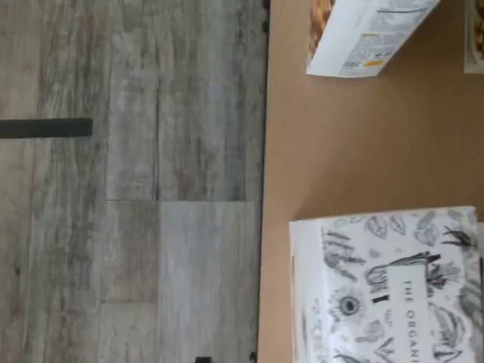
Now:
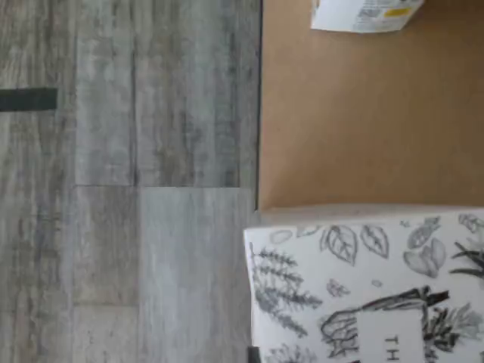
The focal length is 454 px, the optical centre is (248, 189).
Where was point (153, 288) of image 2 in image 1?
[171, 288]
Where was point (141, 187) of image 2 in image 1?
[161, 201]
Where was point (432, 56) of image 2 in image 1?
[401, 96]
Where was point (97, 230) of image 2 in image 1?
[124, 237]
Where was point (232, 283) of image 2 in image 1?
[238, 284]
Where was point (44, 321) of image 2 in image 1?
[75, 317]
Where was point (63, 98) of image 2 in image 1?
[97, 126]
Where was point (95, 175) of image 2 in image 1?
[123, 191]
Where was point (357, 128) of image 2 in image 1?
[342, 151]
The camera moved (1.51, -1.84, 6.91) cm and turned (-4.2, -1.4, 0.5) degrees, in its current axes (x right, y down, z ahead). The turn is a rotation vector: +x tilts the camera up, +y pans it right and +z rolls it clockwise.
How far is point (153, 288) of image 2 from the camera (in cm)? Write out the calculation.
Match in image 1: (171, 288)
Lens distortion: small
Without the rotation = (171, 288) rotated by (4.2, 1.4, -0.5) degrees = (184, 254)
Shift in y = 254 − 288 = -34 px
Pixels from centre = 254 − 189 = 65 px
Depth = (focal length × move down − pixels from centre × move ahead) / shift = (454 × (-1.84) − 65 × 6.91) / (-34) = (-835.36 − 449.15) / (-34) = -1284.51 / (-34) = 37.8 cm
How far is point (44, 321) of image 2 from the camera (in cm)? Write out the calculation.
Match in image 1: (75, 317)
Lens distortion: small
Without the rotation = (75, 317) rotated by (4.2, 1.4, -0.5) degrees = (91, 282)
Shift in x = 91 − 44 = 47 px
Pixels from centre = 91 − 248 = -157 px
Depth = (focal length × move right − pixels from centre × move ahead) / shift = (454 × 1.51 − (-157) × 6.91) / 47 = (685.54 − (-1084.87)) / 47 = 1770.41 / 47 = 37.7 cm
